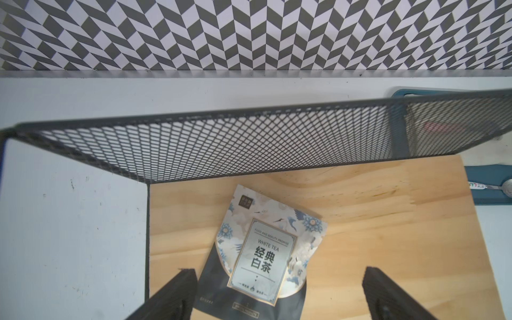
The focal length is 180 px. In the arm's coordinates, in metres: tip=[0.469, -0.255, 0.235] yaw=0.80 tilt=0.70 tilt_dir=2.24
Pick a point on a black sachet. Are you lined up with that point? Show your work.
Black sachet: pixel (218, 287)
Spot straight below the gripper: (261, 251)
Error right in the picture ~ -0.032 m
Error up in the picture ~ -0.024 m
Picture right, in the arm's axes = (cos(yaw), sin(yaw)) = (cos(0.80), sin(0.80)) = (0.697, 0.717)
Picture up, in the arm's axes = (-sin(yaw), cos(yaw)) = (-0.717, 0.697)
Move = error right * picture right + error up * picture up = -0.032 * (0.697, 0.717) + (-0.024) * (-0.717, 0.697) = (-0.005, -0.040) m
Goal = tip + move = (0.469, -0.255) + (-0.005, -0.040) = (0.464, -0.295) m
Distance to move = sqrt((-0.005)**2 + (-0.040)**2) = 0.040 m
Lined up (within 0.02 m)? 0.040 >= 0.02, so no
